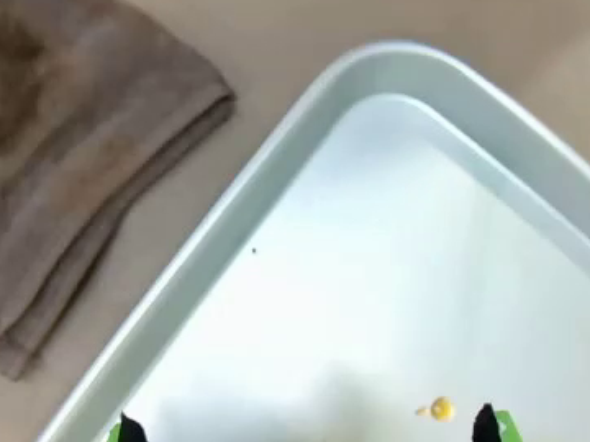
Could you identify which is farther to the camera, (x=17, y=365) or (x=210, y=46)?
(x=210, y=46)

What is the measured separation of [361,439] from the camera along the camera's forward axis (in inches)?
9.36

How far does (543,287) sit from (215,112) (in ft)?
0.555

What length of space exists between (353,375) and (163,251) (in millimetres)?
95

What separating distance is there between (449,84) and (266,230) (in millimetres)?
106

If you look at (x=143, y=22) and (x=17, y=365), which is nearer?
(x=17, y=365)

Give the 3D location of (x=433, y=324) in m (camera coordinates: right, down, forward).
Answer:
(0.060, 0.045, 0.253)

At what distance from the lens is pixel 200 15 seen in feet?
0.890

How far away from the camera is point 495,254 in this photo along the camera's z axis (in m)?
0.264

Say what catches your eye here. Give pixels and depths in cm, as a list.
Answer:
- tray [500, 274]: 26.2 cm

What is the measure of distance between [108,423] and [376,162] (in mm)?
159

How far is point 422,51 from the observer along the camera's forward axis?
25.5 centimetres

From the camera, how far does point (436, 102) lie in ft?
0.887

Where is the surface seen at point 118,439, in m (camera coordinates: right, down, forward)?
(-0.039, 0.049, 0.124)

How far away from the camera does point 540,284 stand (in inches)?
10.41

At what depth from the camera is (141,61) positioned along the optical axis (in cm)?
24.2

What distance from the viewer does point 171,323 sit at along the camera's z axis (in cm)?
22.8

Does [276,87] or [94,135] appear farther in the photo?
[276,87]
